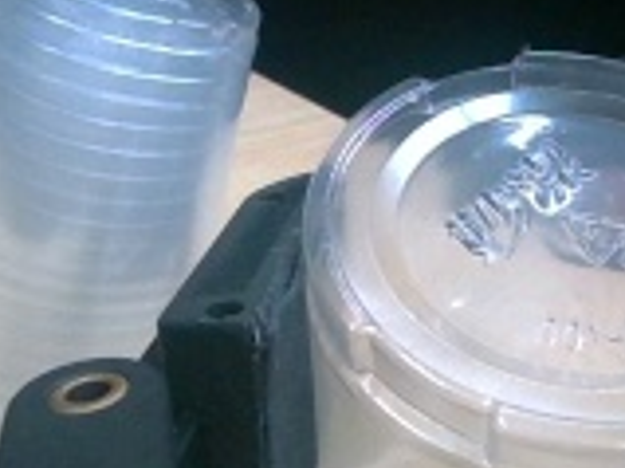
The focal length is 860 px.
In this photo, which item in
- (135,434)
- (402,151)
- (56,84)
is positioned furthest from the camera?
(56,84)

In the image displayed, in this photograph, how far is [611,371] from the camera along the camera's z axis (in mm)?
71

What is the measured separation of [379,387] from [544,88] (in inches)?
1.62

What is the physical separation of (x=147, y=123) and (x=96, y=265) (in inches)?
1.17

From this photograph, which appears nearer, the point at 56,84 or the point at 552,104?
the point at 552,104

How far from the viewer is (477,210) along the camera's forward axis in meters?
0.09

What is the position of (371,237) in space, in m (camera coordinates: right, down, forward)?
(0.006, 0.000, 0.082)

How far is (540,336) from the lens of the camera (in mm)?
74

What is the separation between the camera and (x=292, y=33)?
1.26m

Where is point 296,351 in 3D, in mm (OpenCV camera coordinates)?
(-1, 11, 84)

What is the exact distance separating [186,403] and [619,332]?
0.04 m

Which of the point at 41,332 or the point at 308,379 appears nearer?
the point at 308,379

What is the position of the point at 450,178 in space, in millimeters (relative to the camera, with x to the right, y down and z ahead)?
(14, -6, 87)

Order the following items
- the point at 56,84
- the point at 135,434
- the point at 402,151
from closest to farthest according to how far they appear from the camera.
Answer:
the point at 135,434
the point at 402,151
the point at 56,84

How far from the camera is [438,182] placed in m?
0.09

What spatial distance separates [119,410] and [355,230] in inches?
1.04

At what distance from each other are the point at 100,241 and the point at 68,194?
0.41 inches

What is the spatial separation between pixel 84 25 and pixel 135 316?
58 mm

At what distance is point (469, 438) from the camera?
0.234 feet

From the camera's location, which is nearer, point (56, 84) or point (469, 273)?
point (469, 273)

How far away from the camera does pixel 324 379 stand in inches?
3.31

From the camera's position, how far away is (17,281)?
173mm

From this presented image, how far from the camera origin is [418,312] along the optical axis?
76 millimetres
